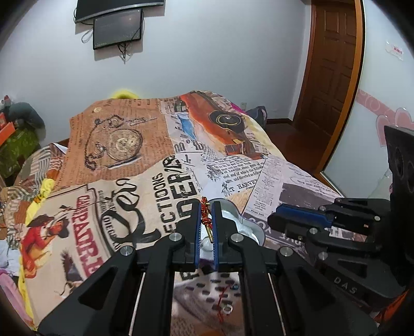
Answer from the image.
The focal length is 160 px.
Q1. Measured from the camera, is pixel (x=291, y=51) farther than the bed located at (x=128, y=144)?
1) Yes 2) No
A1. 1) Yes

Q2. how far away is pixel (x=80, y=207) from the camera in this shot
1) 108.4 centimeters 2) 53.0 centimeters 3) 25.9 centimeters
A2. 3) 25.9 centimeters

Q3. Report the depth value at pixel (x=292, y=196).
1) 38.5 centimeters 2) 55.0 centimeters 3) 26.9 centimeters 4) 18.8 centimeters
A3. 3) 26.9 centimeters

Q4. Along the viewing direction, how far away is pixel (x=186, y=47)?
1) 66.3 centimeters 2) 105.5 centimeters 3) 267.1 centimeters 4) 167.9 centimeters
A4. 2) 105.5 centimeters

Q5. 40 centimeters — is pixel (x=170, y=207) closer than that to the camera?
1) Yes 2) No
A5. 1) Yes

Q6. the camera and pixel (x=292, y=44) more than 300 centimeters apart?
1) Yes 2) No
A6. 2) No

